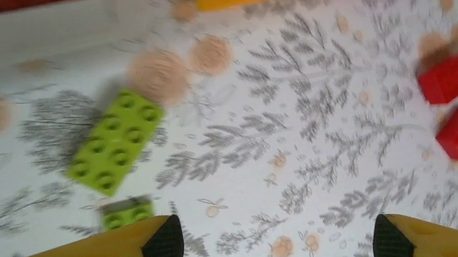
Moving the green brick near (105,159) which way, right or left, would make it less off-centre in the picture? Answer: Right
To bring the green brick near (105,159) within the gripper's grasp, should the gripper travel toward the camera image's right side? Answer: No
